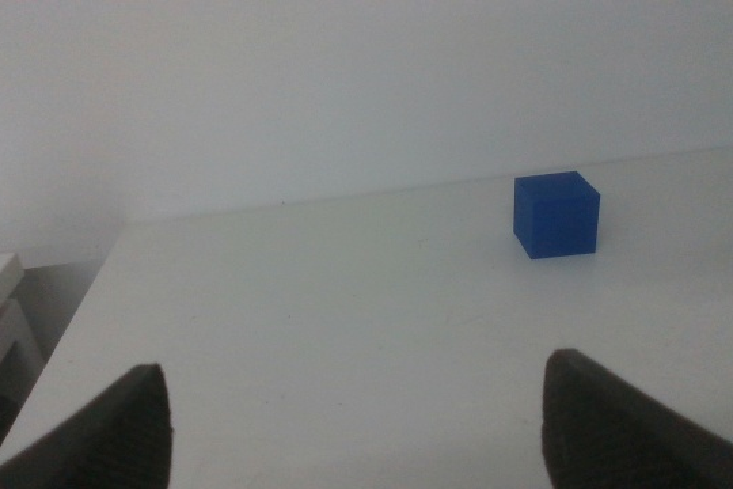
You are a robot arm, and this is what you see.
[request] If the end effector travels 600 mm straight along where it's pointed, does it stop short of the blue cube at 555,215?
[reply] no
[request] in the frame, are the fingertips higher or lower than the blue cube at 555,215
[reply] lower
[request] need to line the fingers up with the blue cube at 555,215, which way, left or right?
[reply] right
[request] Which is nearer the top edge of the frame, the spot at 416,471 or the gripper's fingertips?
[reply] the gripper's fingertips
